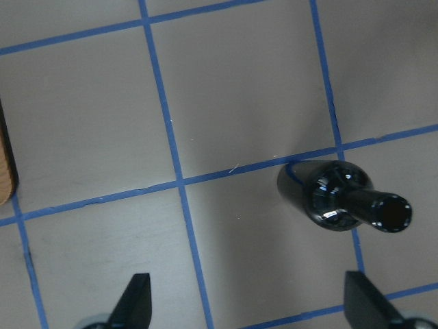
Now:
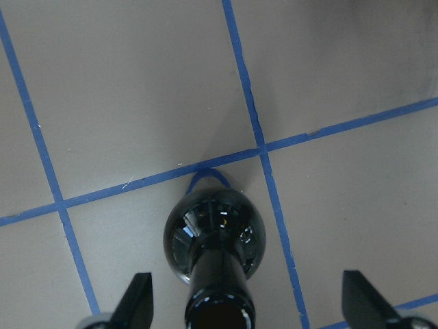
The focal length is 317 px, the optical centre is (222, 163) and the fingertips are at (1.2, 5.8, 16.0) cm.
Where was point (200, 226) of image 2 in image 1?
[334, 184]
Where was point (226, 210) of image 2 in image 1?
[348, 173]
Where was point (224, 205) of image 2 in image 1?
[346, 170]
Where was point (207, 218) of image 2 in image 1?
[336, 178]
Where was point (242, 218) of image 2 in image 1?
[361, 179]
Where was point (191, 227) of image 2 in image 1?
[325, 186]
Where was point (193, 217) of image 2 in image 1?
[326, 180]
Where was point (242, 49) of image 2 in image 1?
[328, 70]
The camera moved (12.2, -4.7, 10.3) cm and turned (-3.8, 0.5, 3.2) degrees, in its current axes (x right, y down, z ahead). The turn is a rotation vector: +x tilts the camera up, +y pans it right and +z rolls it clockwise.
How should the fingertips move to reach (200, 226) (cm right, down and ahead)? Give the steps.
Same point in image 1: (334, 184)
Lens distortion: small
Corrected for the turn = (334, 184) rotated by (3.8, -0.5, -3.2) degrees = (331, 157)
Shift in x = 331 - 200 = 131 px
Pixels from centre = 331 - 222 = 109 px
Depth = (focal length · move right - pixels from centre · move ahead) / shift = (317 · 12.2 - 109 · 10.3) / 131 = (3867.4 - 1122.7) / 131 = 2744.7 / 131 = 21.0 cm
Right of the camera = (x - centre x) · depth / focal length = (200 - 222) · 21.0 / 317 = -1.5 cm
Down from the camera = (y - centre y) · depth / focal length = (226 - 163) · 21.0 / 317 = 4.2 cm
From the fingertips = (right, down, depth) - fingertips = (-1.5, 4.2, 21.0) - (1.2, 5.8, 16.0) = (-2.7, -1.6, 5.0) cm
Would the fingertips close on that exact spot? no
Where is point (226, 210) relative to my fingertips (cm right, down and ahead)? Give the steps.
Same point in image 1: (348, 173)
Lens distortion: small
Corrected for the turn = (348, 173) rotated by (3.8, -0.5, -3.2) degrees = (345, 145)
Shift in x = 345 - 226 = 119 px
Pixels from centre = 345 - 222 = 123 px
Depth = (focal length · move right - pixels from centre · move ahead) / shift = (317 · 12.2 - 123 · 10.3) / 119 = (3867.4 - 1266.9) / 119 = 2600.5 / 119 = 21.9 cm
Right of the camera = (x - centre x) · depth / focal length = (226 - 222) · 21.9 / 317 = 0.3 cm
Down from the camera = (y - centre y) · depth / focal length = (210 - 163) · 21.9 / 317 = 3.2 cm
From the fingertips = (right, down, depth) - fingertips = (0.3, 3.2, 21.9) - (1.2, 5.8, 16.0) = (-0.9, -2.6, 5.9) cm
Would the fingertips close on that exact spot? no
